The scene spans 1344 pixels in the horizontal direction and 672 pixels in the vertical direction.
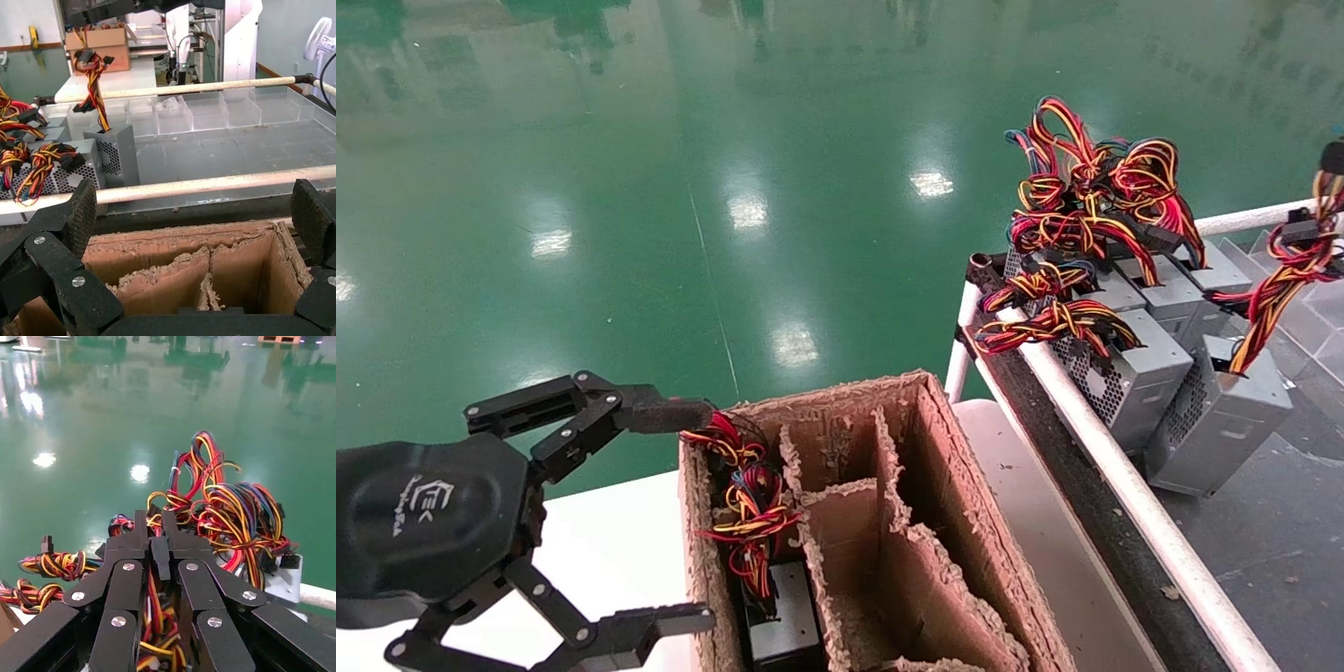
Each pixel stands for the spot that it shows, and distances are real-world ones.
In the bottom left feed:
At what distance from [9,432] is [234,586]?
3.261 meters

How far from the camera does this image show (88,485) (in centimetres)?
240.9

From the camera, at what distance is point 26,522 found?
205.6 centimetres

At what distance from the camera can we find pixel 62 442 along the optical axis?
113.44 inches

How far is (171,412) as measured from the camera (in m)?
3.530

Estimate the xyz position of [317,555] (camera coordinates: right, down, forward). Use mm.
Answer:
(889, 311, 2183)

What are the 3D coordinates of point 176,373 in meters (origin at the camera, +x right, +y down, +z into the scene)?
(0.095, -1.669, 4.537)

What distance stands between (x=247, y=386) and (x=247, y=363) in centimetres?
98.0

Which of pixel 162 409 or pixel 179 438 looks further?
pixel 162 409

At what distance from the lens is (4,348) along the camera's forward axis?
5157mm

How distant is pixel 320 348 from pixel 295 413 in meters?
2.995

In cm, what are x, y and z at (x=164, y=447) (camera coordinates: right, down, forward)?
(-3.7, -46.2, 292.7)

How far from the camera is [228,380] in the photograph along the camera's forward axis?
4490 mm

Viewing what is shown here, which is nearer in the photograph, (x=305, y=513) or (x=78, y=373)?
(x=305, y=513)

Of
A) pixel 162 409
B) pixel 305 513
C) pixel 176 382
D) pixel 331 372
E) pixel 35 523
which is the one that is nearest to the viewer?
pixel 35 523

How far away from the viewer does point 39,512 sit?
214.7 centimetres

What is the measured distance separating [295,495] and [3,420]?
264.0cm

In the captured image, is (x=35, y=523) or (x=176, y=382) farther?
(x=176, y=382)

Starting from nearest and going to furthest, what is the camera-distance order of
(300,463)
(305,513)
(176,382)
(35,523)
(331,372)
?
1. (35,523)
2. (305,513)
3. (300,463)
4. (176,382)
5. (331,372)

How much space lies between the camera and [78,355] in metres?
4.998

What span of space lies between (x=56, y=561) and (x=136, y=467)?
2.277 m

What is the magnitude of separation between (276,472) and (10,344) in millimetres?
4739

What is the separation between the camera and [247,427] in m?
3.456
